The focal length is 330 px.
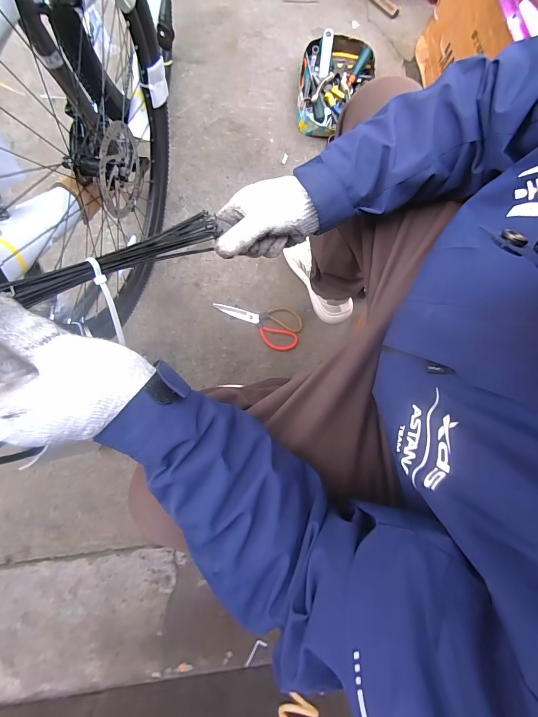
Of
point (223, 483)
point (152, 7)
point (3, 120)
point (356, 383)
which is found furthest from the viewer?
point (3, 120)

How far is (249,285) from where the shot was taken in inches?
33.89

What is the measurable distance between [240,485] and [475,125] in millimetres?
407

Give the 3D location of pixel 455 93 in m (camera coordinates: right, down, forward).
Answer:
(0.190, -0.272, 0.304)

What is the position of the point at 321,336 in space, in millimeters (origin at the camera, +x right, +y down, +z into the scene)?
(135, -71, 864)

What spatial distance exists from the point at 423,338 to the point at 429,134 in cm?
22.4

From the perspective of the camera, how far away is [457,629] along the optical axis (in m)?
0.184

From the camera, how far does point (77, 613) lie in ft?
2.645

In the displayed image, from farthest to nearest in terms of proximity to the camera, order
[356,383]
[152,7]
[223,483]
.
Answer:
1. [152,7]
2. [356,383]
3. [223,483]

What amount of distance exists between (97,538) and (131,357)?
2.419ft

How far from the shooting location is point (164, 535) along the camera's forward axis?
36.5 centimetres

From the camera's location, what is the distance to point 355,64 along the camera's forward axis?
842mm

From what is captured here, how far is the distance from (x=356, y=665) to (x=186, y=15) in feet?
4.810

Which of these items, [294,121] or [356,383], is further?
[294,121]

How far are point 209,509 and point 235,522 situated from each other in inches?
0.90

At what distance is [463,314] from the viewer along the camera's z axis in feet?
0.783

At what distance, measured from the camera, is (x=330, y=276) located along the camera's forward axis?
666 millimetres

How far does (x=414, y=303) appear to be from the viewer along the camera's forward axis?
27.8cm

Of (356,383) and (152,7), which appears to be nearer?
(356,383)

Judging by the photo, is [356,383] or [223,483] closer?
[223,483]

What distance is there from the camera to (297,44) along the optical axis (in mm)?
907

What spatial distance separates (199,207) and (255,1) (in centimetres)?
73.9

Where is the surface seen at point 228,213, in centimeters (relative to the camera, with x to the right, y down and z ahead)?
(-4.9, -17.8, 37.3)
